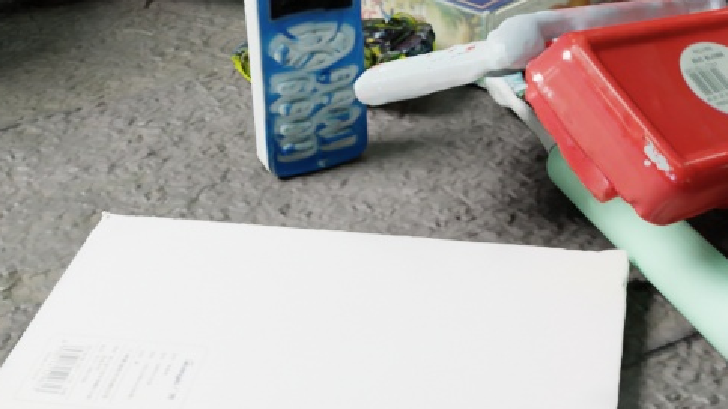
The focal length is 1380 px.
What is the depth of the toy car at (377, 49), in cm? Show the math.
Endpoints: (236, 70), (433, 30)
Real span: about 9.7 cm
Span in pixels = sqrt((433 - 236)^2 + (70 - 30)^2) = 201 px
Depth = focal length * real span / span in pixels = 1380 * 9.7 / 201 = 66.6 cm
